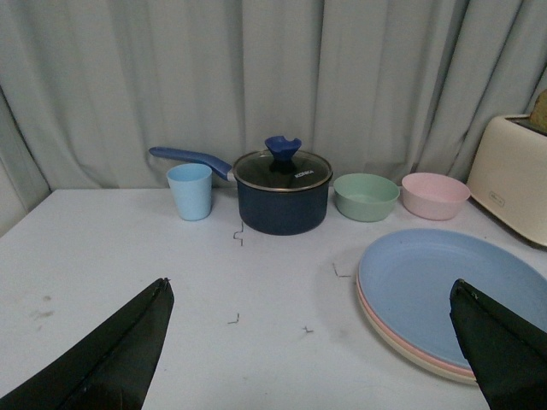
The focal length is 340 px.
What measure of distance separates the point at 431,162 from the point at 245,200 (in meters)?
0.389

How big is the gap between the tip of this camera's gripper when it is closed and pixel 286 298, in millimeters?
357

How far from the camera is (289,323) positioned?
0.409 metres

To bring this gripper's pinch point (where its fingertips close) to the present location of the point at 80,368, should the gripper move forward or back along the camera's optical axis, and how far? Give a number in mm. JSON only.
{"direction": "back", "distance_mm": 36}

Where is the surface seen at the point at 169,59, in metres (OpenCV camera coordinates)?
(-0.165, -0.240, 0.540)

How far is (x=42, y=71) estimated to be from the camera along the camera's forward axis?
21.66 inches

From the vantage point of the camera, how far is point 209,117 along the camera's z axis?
60.6 centimetres

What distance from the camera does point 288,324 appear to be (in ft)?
1.339

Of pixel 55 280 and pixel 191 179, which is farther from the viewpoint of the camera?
pixel 191 179

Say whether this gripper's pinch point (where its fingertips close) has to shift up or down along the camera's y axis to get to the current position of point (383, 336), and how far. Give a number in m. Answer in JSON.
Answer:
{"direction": "down", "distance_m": 0.116}

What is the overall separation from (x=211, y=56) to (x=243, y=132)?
0.139 meters

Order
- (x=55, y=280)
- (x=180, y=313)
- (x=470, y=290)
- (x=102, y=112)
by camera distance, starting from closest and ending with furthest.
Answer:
1. (x=470, y=290)
2. (x=180, y=313)
3. (x=55, y=280)
4. (x=102, y=112)

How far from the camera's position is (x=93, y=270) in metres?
0.496

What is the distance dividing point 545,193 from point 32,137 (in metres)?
0.861

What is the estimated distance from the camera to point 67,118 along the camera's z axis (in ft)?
1.975

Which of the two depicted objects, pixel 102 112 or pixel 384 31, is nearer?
pixel 384 31

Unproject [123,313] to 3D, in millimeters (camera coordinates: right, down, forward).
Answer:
(-36, 25, 82)

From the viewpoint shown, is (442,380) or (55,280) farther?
(55,280)

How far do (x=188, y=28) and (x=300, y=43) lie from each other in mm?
174

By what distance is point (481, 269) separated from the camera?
0.469 m

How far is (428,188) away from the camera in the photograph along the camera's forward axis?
2.214 feet

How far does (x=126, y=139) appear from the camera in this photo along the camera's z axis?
0.619 meters

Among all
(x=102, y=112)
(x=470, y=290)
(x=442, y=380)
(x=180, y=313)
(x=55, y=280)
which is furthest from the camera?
(x=102, y=112)

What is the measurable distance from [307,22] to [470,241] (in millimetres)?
406

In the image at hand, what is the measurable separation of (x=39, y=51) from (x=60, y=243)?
308mm

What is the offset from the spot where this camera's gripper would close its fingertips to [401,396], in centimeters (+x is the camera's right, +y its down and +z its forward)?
(11.6, 16.2, 22.9)

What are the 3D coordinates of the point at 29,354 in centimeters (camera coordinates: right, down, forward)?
(-27.1, 16.1, 37.6)
